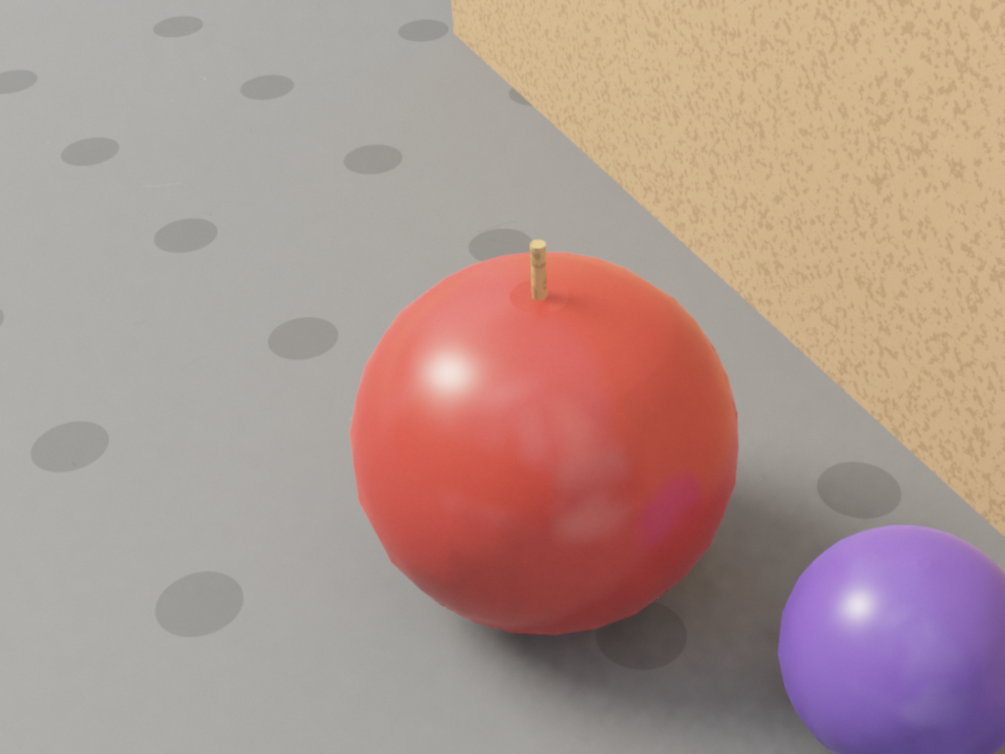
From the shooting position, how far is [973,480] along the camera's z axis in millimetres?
273

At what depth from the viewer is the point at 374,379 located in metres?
0.235

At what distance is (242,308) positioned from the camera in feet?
1.112

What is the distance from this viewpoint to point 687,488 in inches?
8.83

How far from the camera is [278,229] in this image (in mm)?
366

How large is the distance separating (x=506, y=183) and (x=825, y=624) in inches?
7.71

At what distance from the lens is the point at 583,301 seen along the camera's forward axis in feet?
0.749

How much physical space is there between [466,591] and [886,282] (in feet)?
0.363

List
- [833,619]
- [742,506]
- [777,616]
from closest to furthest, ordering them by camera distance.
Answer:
1. [833,619]
2. [777,616]
3. [742,506]

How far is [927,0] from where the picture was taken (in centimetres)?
24.3

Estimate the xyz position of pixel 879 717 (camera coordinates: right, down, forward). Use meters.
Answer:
(0.056, 0.050, 0.207)

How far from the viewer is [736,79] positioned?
1.006 ft

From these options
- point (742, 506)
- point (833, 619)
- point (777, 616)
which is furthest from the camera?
point (742, 506)

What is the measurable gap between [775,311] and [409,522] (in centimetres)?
12.9

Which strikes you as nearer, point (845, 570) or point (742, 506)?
point (845, 570)

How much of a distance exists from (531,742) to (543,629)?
0.019 meters

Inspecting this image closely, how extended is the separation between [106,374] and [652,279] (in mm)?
131

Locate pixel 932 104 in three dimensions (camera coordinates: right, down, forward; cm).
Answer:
(7.7, -4.9, 25.0)

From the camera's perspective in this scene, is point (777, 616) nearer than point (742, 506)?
Yes

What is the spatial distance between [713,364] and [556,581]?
4.6 centimetres

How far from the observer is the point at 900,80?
0.256 m

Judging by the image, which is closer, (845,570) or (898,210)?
(845,570)

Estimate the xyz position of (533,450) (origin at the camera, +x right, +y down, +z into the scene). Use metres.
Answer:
(0.005, 0.011, 0.215)
